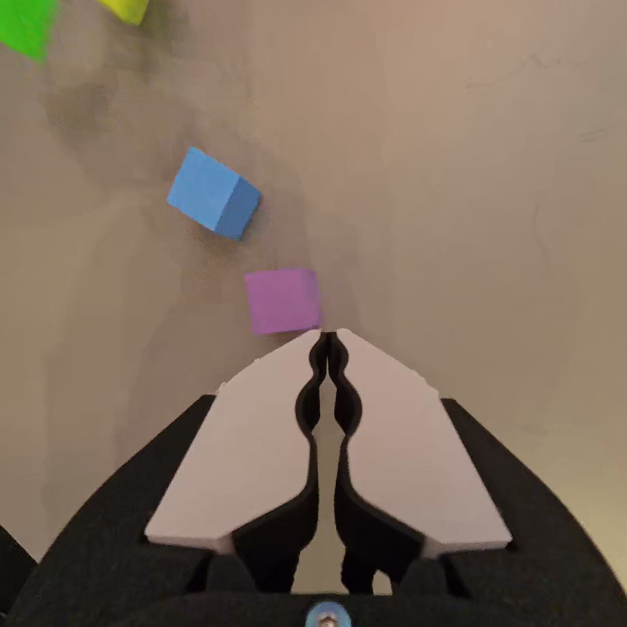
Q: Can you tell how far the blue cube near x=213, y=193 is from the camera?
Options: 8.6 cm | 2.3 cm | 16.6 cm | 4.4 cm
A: 16.6 cm
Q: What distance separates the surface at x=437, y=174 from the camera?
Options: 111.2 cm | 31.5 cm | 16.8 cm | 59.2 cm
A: 16.8 cm
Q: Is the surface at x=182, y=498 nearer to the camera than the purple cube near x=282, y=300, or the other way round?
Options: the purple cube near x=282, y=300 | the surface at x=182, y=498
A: the surface at x=182, y=498
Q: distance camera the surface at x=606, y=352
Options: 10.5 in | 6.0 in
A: 6.0 in
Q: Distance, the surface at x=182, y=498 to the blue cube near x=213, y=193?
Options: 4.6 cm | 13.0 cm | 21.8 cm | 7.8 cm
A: 13.0 cm
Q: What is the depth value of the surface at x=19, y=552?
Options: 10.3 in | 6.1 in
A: 10.3 in
